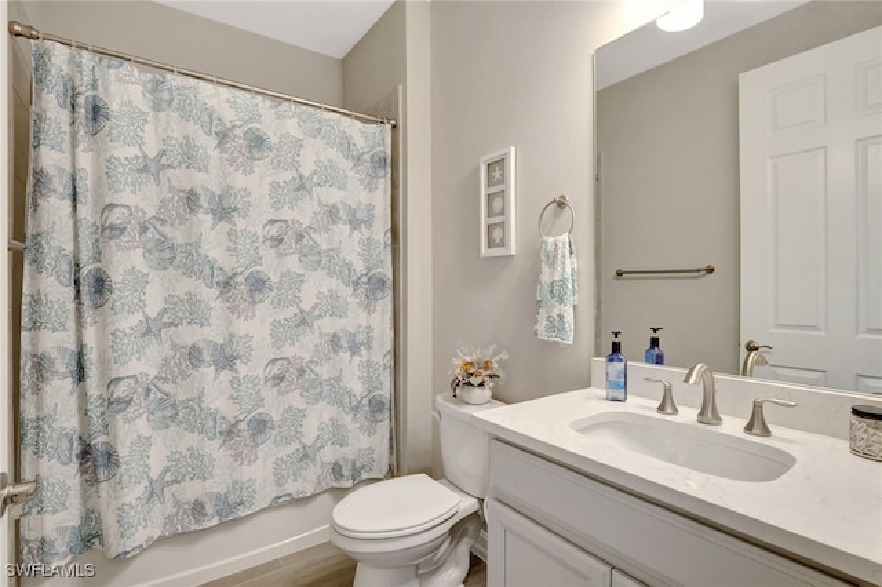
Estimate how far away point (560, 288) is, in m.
1.425
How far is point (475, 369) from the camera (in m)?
1.660
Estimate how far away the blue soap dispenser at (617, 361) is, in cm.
123.0
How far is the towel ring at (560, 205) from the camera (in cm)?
147.4
